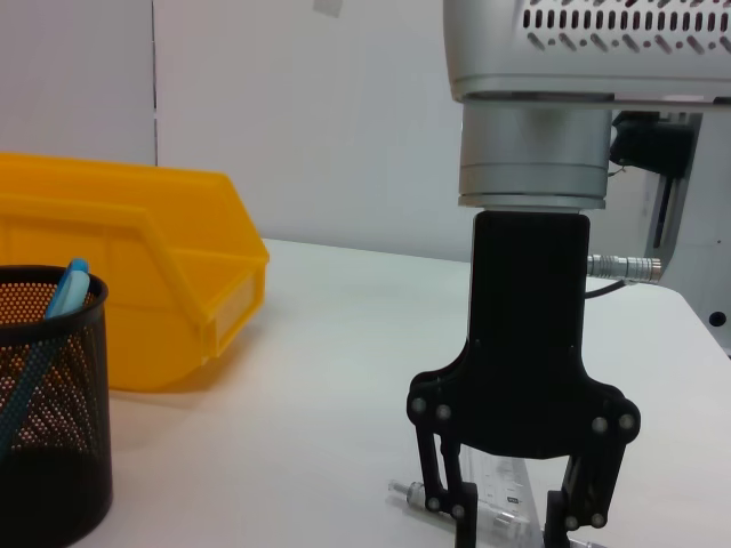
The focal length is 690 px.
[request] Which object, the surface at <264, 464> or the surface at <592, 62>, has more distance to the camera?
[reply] surface at <264, 464>
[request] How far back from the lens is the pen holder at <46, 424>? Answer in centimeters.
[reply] 28.7
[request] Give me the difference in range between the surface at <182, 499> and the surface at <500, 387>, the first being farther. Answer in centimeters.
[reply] 10.1
